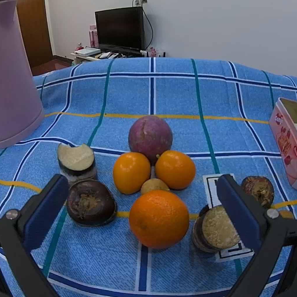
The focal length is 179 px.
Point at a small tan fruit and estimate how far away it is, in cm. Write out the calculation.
Position in the image: (155, 186)
Opposite edges: (141, 187), (166, 184)
Size in the image = √((166 − 141)² + (187 − 184)²) = 25 px
Real size ≈ 2.3 cm
Distance from the camera = focal length × real size / size in the image = 179 × 2.3 / 25 = 16.5 cm
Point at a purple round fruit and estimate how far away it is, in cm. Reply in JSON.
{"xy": [150, 137], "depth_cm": 17.7}
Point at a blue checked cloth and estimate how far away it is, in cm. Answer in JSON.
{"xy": [118, 89], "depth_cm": 29.8}
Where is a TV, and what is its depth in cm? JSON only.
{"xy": [121, 27], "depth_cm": 165.7}
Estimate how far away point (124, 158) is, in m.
0.165
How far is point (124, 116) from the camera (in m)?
0.277
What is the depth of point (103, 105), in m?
0.289
